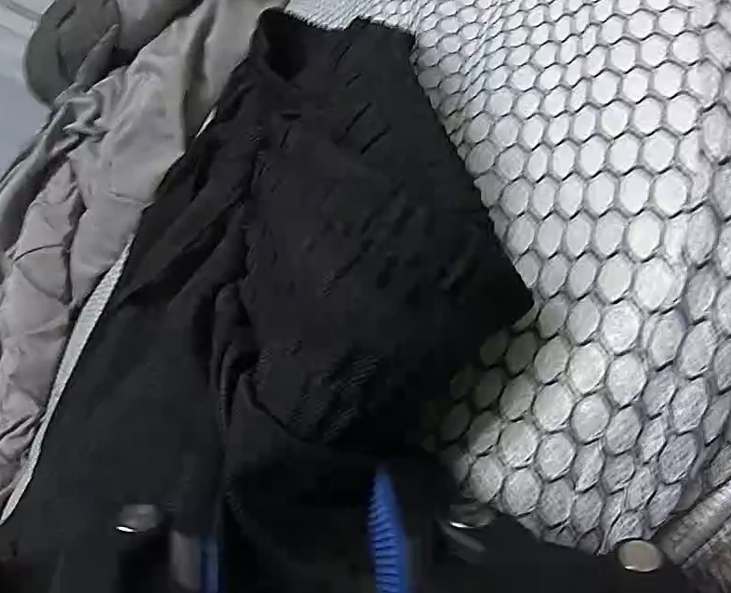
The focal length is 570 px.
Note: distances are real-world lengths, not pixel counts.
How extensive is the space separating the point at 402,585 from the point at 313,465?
0.039 metres

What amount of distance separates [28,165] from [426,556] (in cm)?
89.6

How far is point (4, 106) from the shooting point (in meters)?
1.894

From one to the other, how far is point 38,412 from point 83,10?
2.038 feet

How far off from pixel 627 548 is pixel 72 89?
2.865ft

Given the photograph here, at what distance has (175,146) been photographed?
25.03 inches

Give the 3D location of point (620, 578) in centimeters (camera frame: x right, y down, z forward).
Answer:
(3.8, 4.1, 6.9)

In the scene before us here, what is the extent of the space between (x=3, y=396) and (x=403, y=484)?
90.7 cm

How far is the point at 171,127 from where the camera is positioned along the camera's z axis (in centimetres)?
62.5

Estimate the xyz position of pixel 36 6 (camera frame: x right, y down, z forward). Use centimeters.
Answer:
(-124.3, -111.6, 171.5)

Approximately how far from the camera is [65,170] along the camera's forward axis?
2.484 ft

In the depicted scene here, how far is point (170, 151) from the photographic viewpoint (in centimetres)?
63.9

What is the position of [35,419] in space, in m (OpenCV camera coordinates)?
(-0.505, 0.203, 0.767)

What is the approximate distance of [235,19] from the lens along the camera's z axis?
56.4 cm

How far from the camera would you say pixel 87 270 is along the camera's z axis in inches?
30.00

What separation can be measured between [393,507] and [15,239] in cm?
96.5

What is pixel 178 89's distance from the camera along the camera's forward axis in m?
0.601

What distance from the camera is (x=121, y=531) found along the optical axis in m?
0.078
